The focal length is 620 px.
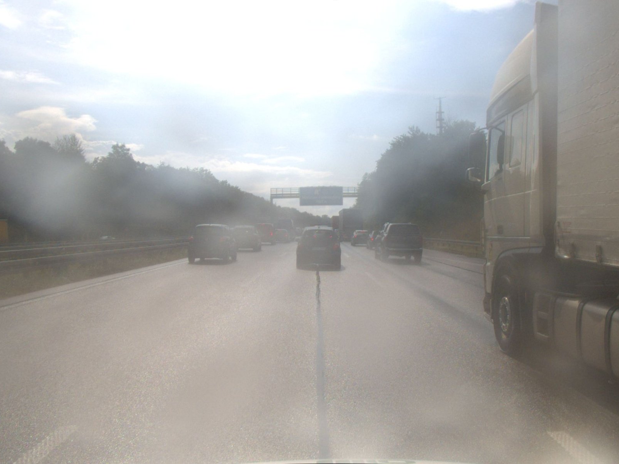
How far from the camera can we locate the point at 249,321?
408 inches

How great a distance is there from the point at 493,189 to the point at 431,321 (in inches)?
109

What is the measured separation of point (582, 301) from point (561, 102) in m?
2.07

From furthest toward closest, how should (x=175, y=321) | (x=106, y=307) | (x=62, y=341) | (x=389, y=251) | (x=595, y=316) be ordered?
(x=389, y=251) → (x=106, y=307) → (x=175, y=321) → (x=62, y=341) → (x=595, y=316)

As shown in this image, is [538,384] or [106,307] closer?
[538,384]

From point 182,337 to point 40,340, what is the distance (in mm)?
1811

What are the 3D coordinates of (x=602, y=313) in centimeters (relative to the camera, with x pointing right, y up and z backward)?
(260, -69, -545)

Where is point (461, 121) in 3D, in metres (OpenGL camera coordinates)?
(17.24, 11.90, -70.11)

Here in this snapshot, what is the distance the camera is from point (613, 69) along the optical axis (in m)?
5.04

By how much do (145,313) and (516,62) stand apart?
755 centimetres

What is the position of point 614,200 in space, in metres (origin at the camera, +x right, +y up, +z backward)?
(2.50, 0.25, -5.03)

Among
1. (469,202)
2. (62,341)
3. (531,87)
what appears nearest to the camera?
(531,87)

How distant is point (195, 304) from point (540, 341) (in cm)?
739

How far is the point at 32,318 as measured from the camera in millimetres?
10577

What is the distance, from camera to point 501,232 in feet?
26.8

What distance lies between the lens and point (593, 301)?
580cm

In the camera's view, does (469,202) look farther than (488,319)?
Yes

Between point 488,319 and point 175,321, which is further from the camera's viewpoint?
point 175,321

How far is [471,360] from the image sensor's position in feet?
24.0

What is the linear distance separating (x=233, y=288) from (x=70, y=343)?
25.2 feet

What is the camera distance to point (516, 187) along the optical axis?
7544 millimetres

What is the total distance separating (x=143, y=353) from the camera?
7.82 meters

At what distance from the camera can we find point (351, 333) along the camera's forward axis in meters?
9.17
